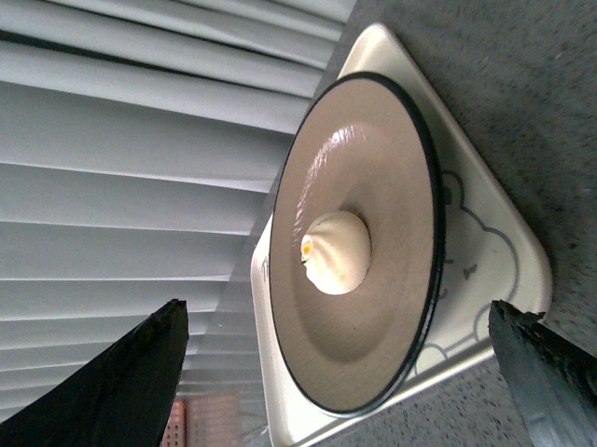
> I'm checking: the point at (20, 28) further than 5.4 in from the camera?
yes
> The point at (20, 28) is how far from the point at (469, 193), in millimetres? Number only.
406
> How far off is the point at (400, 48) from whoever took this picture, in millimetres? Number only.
266
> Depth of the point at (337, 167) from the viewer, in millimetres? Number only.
290
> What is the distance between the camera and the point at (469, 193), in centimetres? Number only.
19.7
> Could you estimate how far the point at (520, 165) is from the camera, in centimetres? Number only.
17.6
